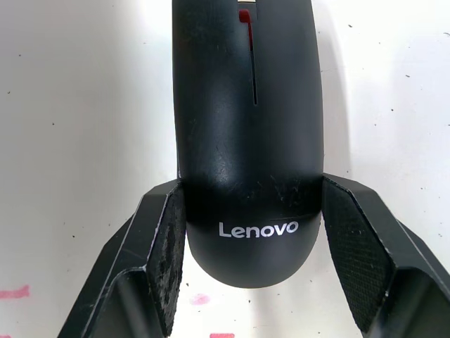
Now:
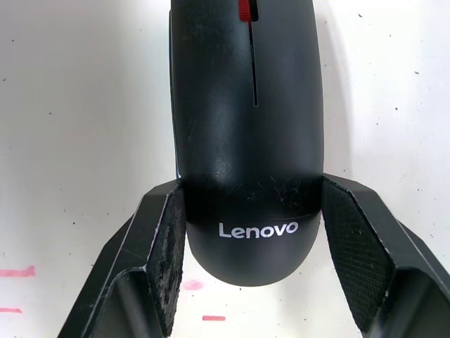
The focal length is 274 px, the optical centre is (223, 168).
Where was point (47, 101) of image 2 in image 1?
[50, 112]
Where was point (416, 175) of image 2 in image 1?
[418, 174]
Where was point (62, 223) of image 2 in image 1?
[61, 237]
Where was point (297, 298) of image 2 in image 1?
[308, 309]
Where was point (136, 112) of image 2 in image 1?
[139, 120]
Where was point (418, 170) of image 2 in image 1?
[419, 169]
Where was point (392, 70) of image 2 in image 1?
[385, 74]
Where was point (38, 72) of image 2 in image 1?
[42, 85]
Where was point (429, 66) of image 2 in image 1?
[419, 69]
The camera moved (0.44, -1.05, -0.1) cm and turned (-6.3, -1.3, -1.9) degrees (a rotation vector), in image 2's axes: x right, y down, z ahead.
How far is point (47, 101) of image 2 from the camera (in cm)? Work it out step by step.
In image 1: (50, 112)
Lens distortion: small
With the camera's turn undone = (50, 112) rotated by (6.3, 1.3, 1.9) degrees = (56, 75)
Parallax in y = 75 - 101 = -26 px
Pixels from centre = 75 - 168 = -93 px
Depth = (focal length * move down - pixels from centre * move ahead) / parallax = (274 * (-1.05) - (-93) * (-0.1)) / (-26) = (-287.7 - 9.3) / (-26) = -297 / (-26) = 11.4 cm
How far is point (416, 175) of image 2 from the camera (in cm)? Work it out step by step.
In image 1: (418, 174)
Lens distortion: too large to triangulate
Estimated depth ~ 11.7 cm
